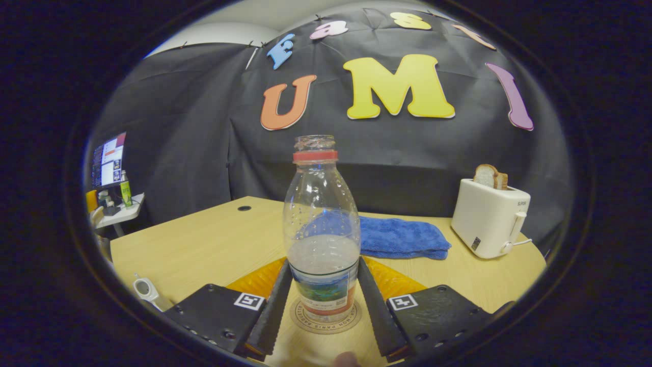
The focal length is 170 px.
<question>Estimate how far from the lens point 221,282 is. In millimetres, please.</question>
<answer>209</answer>
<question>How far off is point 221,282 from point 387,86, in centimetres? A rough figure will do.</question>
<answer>74</answer>
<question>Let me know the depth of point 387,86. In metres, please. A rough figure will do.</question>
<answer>0.42</answer>
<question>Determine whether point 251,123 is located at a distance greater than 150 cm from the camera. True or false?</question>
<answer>False</answer>
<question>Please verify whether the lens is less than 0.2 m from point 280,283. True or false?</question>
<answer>True</answer>
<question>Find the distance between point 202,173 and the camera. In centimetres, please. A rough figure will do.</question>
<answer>71</answer>
